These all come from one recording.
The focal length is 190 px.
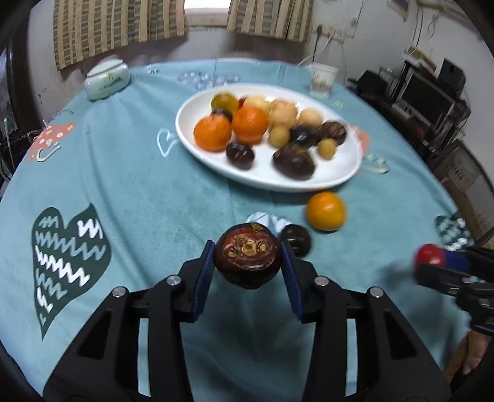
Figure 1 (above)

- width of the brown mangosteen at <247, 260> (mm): 40
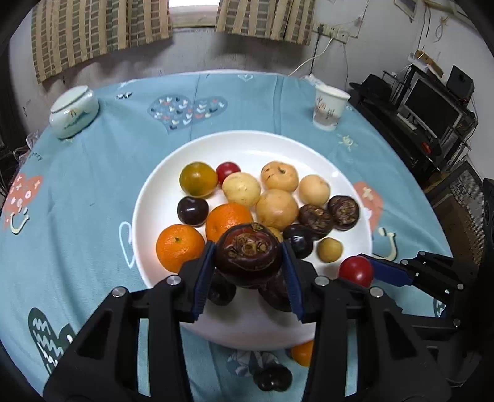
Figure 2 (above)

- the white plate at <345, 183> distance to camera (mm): 223
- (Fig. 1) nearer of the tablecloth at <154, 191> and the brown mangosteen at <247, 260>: brown mangosteen
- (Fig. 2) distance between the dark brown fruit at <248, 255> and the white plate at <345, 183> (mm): 182
